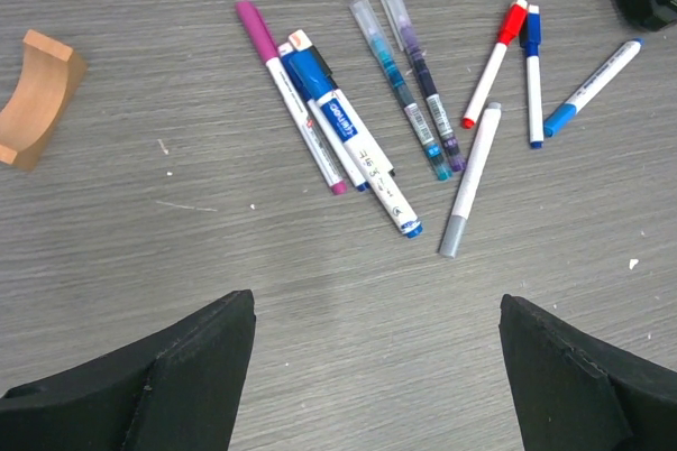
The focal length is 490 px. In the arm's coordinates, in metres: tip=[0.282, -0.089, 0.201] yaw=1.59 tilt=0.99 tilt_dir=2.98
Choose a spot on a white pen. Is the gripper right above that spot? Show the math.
White pen: pixel (494, 110)
Spot straight below the gripper: (306, 297)
Error right in the image ≈ 0.136 m
Error up in the image ≈ 0.138 m
Image right, in the arm's axes = (cos(yaw), sin(yaw)) = (cos(1.59), sin(1.59)) = (-0.019, 1.000)
Image up, in the arm's axes = (-sin(yaw), cos(yaw)) = (-1.000, -0.019)
Move = error right * image right + error up * image up = 0.136 * (-0.019, 1.000) + 0.138 * (-1.000, -0.019) = (-0.141, 0.133) m
Goal = tip + move = (0.282, -0.089) + (-0.141, 0.133) = (0.141, 0.044) m
Length of the move = sqrt((-0.141)^2 + 0.133^2) = 0.194 m
Lined up (within 0.02 m)? 0.194 >= 0.02, so no
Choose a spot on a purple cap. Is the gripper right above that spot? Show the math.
Purple cap: pixel (256, 28)
Spot straight below the gripper: (306, 297)
Error right in the image ≈ -0.037 m
Error up in the image ≈ 0.178 m
Image right, in the arm's axes = (cos(yaw), sin(yaw)) = (cos(1.59), sin(1.59)) = (-0.019, 1.000)
Image up, in the arm's axes = (-sin(yaw), cos(yaw)) = (-1.000, -0.019)
Move = error right * image right + error up * image up = -0.037 * (-0.019, 1.000) + 0.178 * (-1.000, -0.019) = (-0.177, -0.040) m
Goal = tip + move = (0.282, -0.089) + (-0.177, -0.040) = (0.105, -0.129) m
Length of the move = sqrt((-0.177)^2 + (-0.040)^2) = 0.181 m
Lined up (within 0.02 m)? 0.181 >= 0.02, so no
